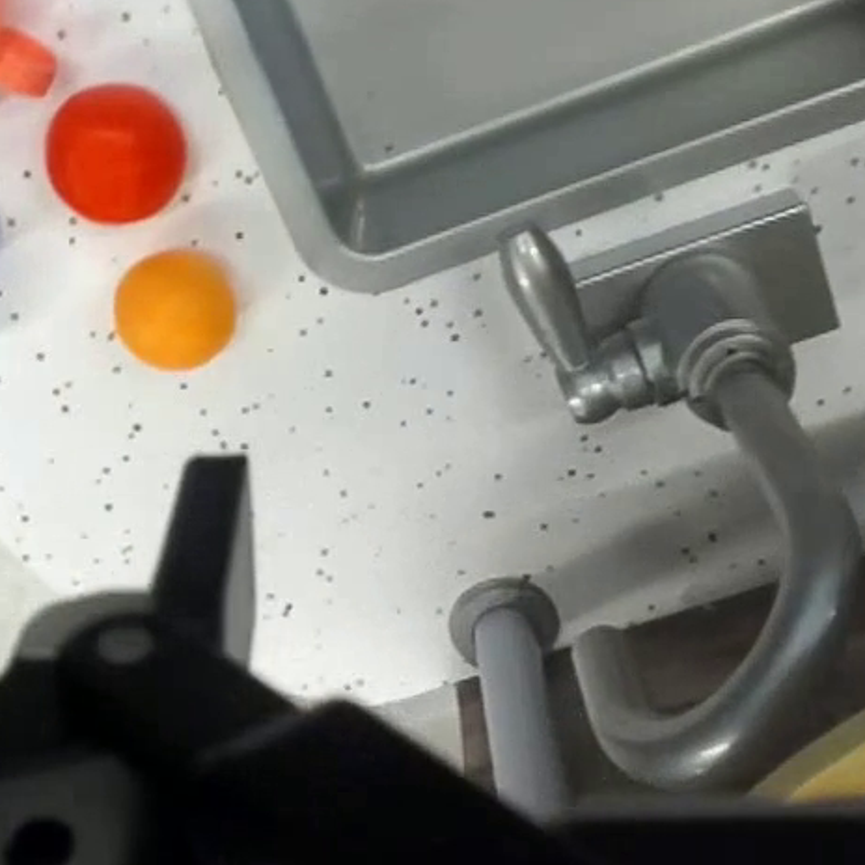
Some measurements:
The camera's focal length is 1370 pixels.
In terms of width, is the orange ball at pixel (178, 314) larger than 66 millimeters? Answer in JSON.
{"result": false}
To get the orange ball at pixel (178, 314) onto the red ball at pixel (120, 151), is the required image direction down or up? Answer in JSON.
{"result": "up"}
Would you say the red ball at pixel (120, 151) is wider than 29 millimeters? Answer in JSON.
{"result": true}
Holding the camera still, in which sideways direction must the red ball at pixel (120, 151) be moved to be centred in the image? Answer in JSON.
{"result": "right"}
